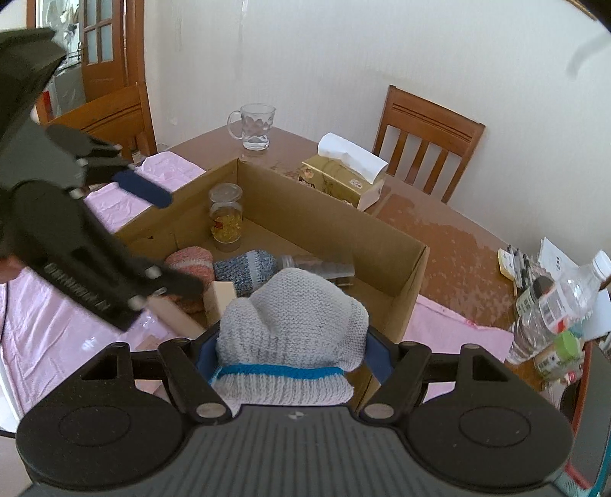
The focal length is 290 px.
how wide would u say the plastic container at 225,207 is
0.042 metres or so.
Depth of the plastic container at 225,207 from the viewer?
The camera is 0.336 metres from the plastic container at 225,207.
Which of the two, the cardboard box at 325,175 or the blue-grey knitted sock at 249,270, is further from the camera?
the cardboard box
